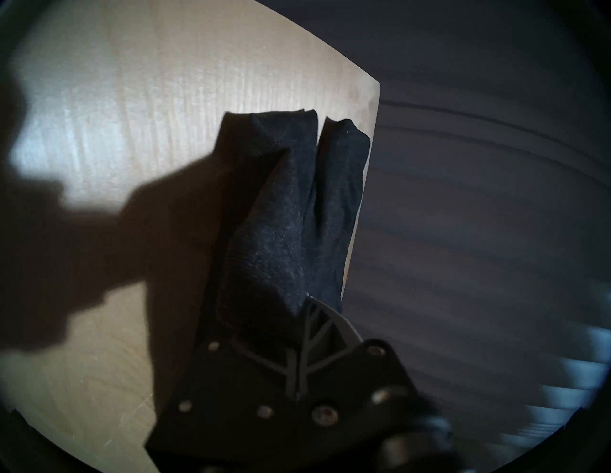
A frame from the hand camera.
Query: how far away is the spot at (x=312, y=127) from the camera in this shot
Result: about 20.5 centimetres
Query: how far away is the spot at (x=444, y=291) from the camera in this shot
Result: about 102.3 centimetres
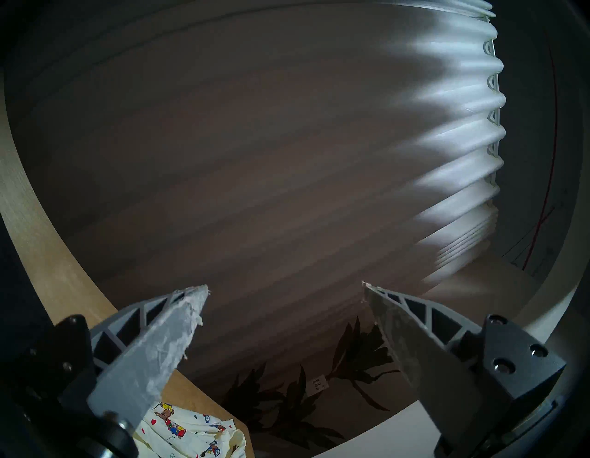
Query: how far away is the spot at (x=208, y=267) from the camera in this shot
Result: about 93.4 centimetres
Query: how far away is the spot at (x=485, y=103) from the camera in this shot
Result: about 108.8 centimetres
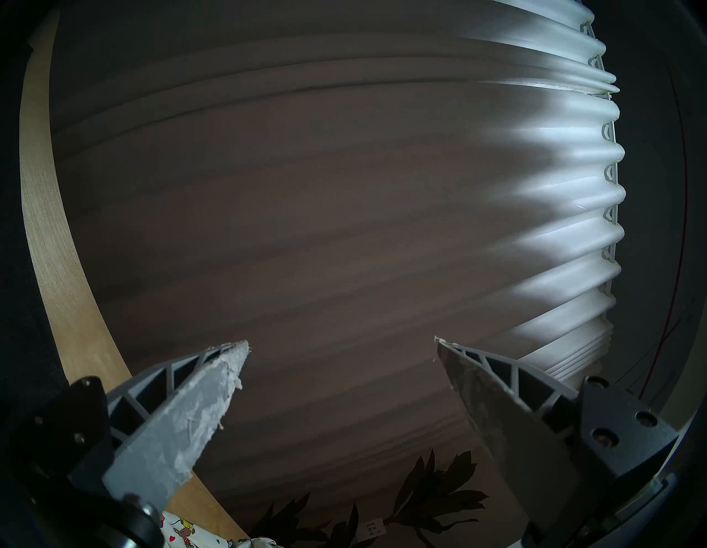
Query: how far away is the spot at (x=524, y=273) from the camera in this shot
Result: about 112.8 centimetres
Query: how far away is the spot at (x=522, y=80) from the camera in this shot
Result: about 89.5 centimetres
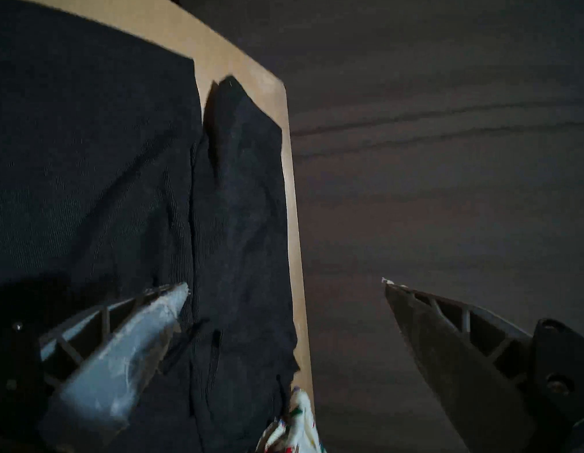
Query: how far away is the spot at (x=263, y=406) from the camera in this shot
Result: about 37.6 centimetres
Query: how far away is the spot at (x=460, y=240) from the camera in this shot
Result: about 93.2 centimetres
